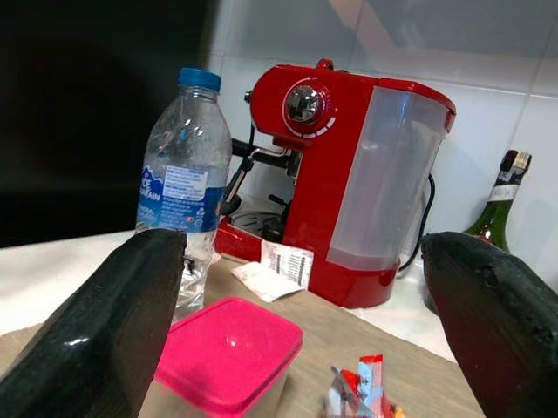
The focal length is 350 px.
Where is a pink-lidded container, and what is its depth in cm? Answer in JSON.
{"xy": [228, 353], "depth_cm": 18.8}
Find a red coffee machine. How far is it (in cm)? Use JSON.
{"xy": [349, 186], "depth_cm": 41.7}
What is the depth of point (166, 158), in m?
0.239
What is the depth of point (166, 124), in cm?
24.7
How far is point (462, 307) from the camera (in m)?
0.080
